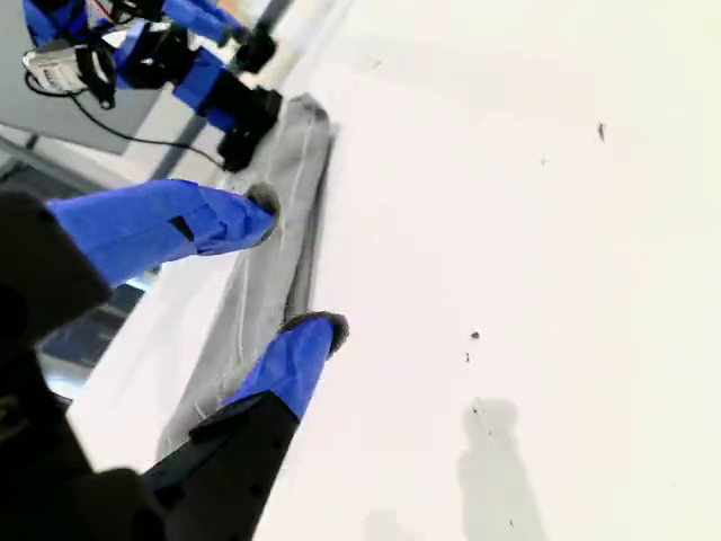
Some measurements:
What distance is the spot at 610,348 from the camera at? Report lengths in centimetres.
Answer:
Somewhere near 14.6 centimetres.
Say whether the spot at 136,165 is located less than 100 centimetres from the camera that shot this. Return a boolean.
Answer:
false
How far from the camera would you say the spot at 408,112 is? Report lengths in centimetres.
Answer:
I'd say 31.0 centimetres.
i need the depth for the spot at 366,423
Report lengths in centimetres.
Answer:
Around 21.1 centimetres.
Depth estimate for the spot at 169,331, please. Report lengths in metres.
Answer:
I'd say 0.506 metres.
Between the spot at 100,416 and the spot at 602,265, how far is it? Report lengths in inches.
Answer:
They're about 22.6 inches apart.
